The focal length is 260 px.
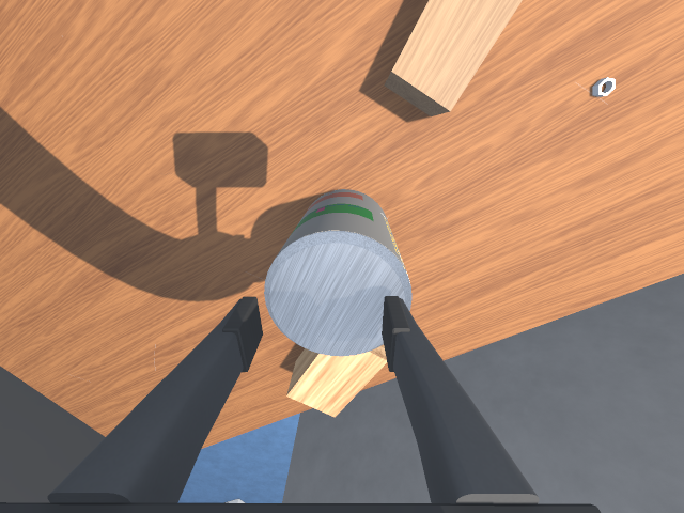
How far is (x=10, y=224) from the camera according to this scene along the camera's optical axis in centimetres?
24.0

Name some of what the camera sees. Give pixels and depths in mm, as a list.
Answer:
- can [337, 276]: 120 mm
- nut [608, 87]: 173 mm
- block [332, 378]: 240 mm

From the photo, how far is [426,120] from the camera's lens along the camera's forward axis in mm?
188

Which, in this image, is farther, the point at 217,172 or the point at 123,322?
the point at 123,322

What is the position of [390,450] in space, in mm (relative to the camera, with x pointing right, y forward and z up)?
(105, 558, -417)

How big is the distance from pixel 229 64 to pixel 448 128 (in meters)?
0.161

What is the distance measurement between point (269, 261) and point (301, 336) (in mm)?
122

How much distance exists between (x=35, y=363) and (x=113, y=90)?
352mm

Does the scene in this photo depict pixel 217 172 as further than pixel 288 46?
Yes

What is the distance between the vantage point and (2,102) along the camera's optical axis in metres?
0.197

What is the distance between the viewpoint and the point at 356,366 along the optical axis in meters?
0.232

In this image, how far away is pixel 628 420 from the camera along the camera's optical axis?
0.406m

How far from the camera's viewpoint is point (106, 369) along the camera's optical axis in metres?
0.315

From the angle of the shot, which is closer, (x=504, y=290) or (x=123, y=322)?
(x=504, y=290)

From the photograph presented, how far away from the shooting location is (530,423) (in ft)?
1.535

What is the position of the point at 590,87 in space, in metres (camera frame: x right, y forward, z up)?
(0.168, 0.175, 0.114)

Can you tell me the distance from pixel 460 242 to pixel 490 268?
4.0 centimetres

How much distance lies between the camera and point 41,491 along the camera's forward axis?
1.101ft
